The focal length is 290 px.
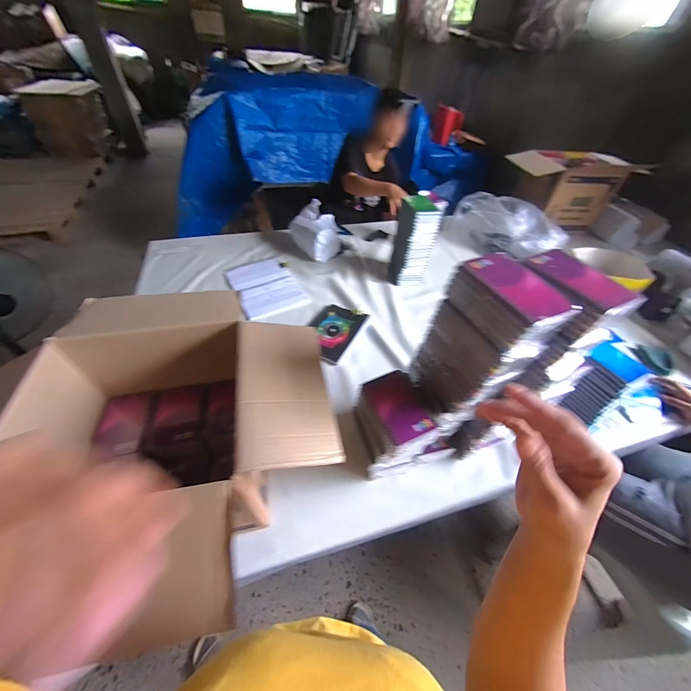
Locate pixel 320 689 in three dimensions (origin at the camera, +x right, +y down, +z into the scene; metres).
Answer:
(-0.016, 0.227, 0.192)

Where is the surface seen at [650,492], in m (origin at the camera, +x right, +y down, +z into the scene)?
(0.800, 0.385, 0.764)

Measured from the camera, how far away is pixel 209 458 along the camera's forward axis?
0.587 m

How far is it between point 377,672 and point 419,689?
0.030 m

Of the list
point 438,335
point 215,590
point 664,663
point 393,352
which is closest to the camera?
point 215,590

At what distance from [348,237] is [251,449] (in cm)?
128.0

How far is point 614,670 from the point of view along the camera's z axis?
1177 millimetres

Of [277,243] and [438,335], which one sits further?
[277,243]

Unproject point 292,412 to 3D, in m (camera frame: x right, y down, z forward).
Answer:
(-0.080, 0.100, 0.434)

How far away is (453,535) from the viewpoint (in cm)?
138.8

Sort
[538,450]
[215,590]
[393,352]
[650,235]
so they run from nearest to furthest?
[538,450]
[215,590]
[393,352]
[650,235]

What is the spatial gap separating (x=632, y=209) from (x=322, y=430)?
2.175 m

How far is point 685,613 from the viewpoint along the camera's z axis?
2.422 feet

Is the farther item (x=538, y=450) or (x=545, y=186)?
(x=545, y=186)

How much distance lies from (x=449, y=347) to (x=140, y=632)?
1.621 ft

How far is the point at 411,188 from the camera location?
243.4 centimetres

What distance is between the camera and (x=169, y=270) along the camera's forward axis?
3.910ft

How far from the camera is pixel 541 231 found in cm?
132.7

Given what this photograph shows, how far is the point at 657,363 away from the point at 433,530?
112.6 cm

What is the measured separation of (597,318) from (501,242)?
117.5 cm

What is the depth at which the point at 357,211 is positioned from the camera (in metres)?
1.760

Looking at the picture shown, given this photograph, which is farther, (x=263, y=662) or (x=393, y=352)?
(x=393, y=352)

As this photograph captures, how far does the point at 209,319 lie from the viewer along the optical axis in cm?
58.1
